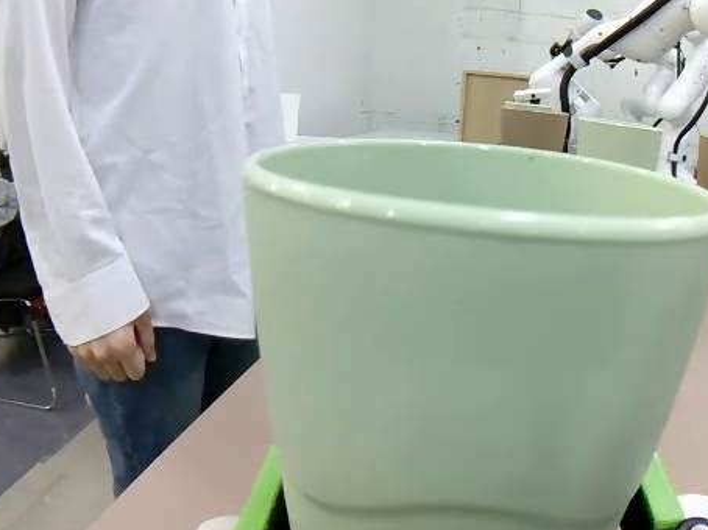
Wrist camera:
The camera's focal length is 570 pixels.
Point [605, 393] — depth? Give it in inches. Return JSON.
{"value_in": 2.5}
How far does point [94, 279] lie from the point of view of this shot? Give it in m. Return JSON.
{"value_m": 0.492}
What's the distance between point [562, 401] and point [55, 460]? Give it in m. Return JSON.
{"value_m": 1.834}
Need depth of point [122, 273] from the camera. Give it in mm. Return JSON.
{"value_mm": 505}
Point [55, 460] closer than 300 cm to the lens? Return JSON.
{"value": true}
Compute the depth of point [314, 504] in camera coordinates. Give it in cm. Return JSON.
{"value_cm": 8.3}
